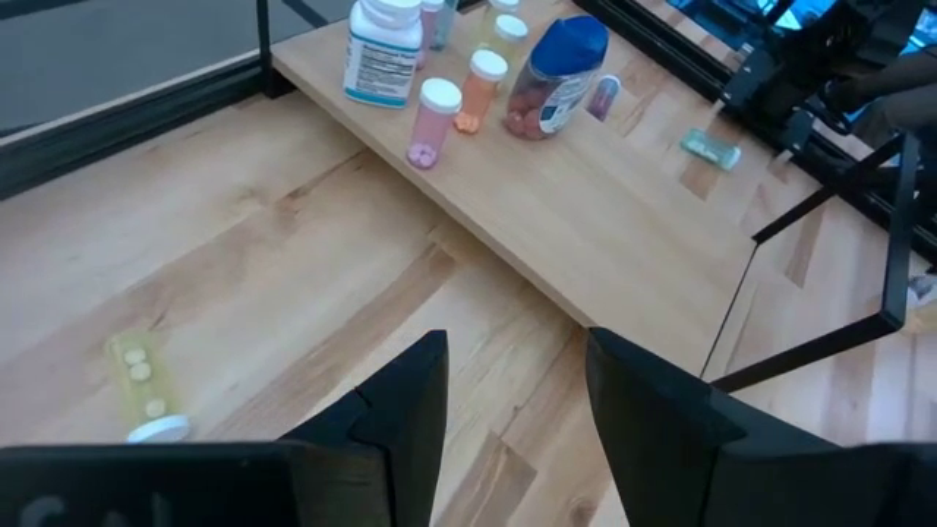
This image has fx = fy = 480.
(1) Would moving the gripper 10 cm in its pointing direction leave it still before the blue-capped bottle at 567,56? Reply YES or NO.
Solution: YES.
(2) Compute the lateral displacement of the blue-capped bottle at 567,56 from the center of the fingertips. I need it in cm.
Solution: Right: 5.7 cm.
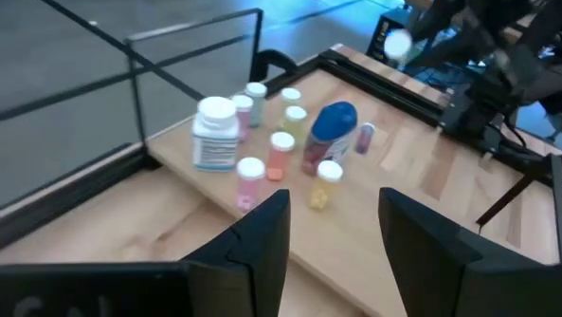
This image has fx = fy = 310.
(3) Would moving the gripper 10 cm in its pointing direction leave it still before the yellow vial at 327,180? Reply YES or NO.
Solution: YES.
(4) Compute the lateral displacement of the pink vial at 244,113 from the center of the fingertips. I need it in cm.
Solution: Left: 8.8 cm.
